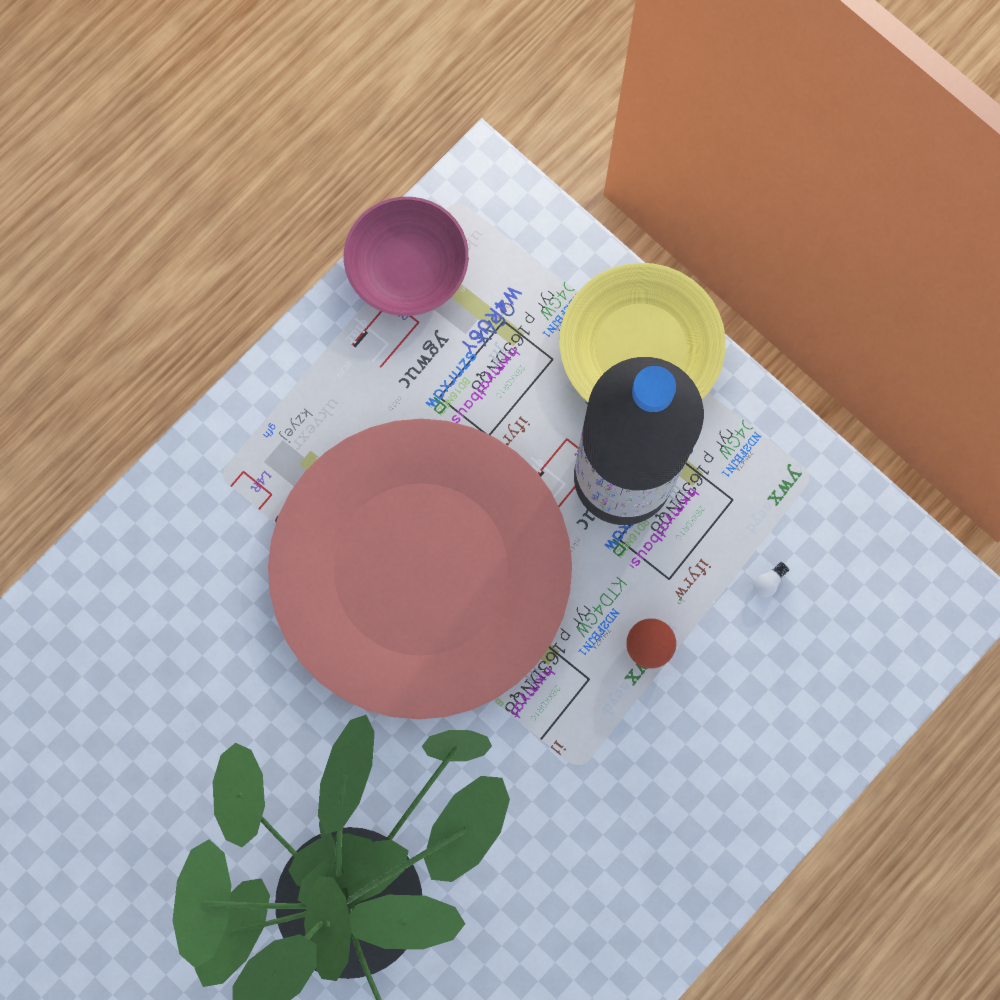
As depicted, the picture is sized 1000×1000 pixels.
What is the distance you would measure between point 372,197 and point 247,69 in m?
0.25

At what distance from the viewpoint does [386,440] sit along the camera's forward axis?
59.41 inches

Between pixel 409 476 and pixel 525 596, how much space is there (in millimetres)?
148

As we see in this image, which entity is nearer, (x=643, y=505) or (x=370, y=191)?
(x=643, y=505)

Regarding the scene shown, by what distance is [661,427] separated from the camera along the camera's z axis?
4.088 feet

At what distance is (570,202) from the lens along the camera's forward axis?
1.57m

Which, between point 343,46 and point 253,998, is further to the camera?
point 343,46

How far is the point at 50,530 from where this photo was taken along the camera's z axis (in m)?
2.18

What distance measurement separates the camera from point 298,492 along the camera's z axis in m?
1.50

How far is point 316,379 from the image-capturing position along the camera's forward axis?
1.53 metres

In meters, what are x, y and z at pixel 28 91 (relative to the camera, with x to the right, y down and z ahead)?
(-0.630, -0.546, 2.292)

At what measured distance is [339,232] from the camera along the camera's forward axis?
225.4cm

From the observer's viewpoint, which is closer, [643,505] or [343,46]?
[643,505]

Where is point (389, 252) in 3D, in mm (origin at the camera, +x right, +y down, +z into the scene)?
(-100, -224, 1553)

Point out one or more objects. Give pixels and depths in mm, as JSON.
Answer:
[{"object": "ball", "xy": [651, 643], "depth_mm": 1447}, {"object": "bulb", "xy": [770, 580], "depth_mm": 1481}]

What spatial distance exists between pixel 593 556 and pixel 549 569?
4.4 centimetres

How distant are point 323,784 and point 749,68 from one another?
85.6 cm

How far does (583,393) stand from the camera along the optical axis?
151.1 cm
